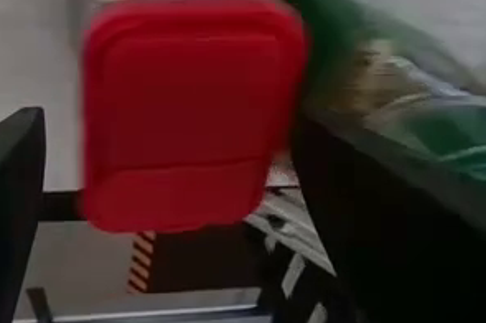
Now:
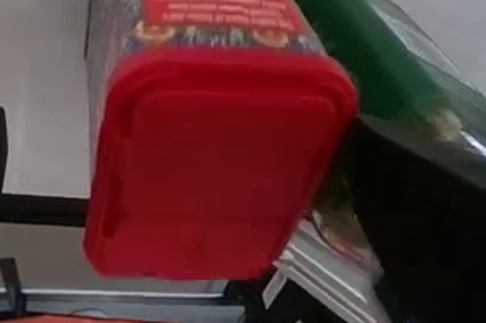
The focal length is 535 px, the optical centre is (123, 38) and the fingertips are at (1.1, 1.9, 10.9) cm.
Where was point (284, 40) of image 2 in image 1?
out of view
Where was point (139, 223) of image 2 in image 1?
[125, 174]
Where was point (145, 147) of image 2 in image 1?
[119, 96]
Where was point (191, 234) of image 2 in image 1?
[174, 180]
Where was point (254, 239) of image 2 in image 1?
[234, 180]
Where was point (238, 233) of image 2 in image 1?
[217, 175]
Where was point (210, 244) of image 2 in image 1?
[193, 189]
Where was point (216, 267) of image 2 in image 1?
[202, 214]
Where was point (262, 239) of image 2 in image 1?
[242, 179]
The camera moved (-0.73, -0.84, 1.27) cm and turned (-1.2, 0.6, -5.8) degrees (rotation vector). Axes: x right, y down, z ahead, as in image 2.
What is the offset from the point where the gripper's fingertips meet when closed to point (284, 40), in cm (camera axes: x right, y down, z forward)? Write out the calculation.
Match in image 1: out of view, so can't triangulate
Estimated depth ≈ 9.5 cm
Right of the camera = (x - centre x) × depth / focal length = (284 - 123) × 9.5 / 535 = 2.9 cm
Down from the camera = (y - centre y) × depth / focal length = (40 - 38) × 9.5 / 535 = 0.0 cm
Offset = (right, down, depth) - fingertips = (2.9, 0.0, 9.5) - (1.1, 1.9, 10.9) = (1.8, -1.9, -1.4) cm
Between the fingers? no
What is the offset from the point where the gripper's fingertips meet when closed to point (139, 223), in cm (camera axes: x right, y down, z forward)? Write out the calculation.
Match in image 1: (125, 174)
Lens distortion: small
With the camera's turn undone = (125, 174) rotated by (1.2, -0.6, 5.8) degrees = (106, 161)
Shift in y = 161 - 223 = -62 px
Pixels from centre = 161 - 38 = 123 px
Depth = (focal length × move down - pixels from centre × move ahead) / shift = (535 × (-0.84) - 123 × 1.27) / (-62) = (-449.4 - 156.21) / (-62) = -605.61 / (-62) = 9.8 cm
Right of the camera = (x - centre x) × depth / focal length = (139 - 123) × 9.8 / 535 = 0.3 cm
Down from the camera = (y - centre y) × depth / focal length = (223 - 38) × 9.8 / 535 = 3.4 cm
Offset = (right, down, depth) - fingertips = (0.3, 3.4, 9.8) - (1.1, 1.9, 10.9) = (-0.8, 1.5, -1.1) cm
Between the fingers? maybe
